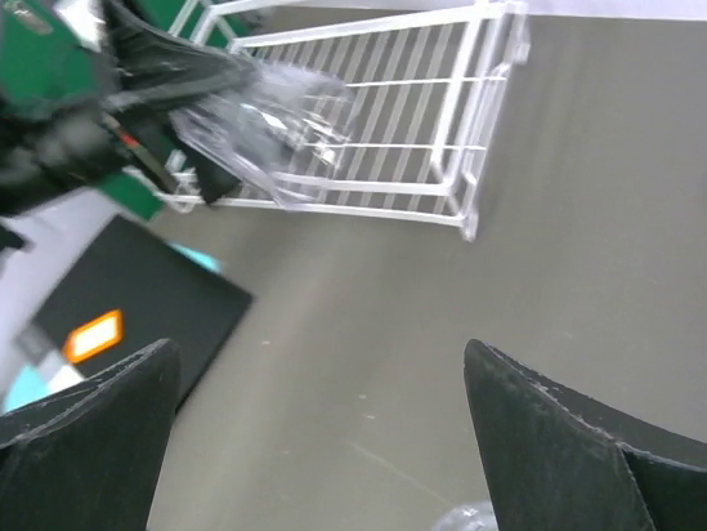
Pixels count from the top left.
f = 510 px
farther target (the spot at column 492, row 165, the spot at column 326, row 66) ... spot at column 326, row 66
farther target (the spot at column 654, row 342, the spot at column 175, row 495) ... spot at column 175, row 495
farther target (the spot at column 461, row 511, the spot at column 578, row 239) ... spot at column 578, row 239
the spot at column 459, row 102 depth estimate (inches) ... 22.5
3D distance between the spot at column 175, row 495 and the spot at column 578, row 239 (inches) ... 18.5
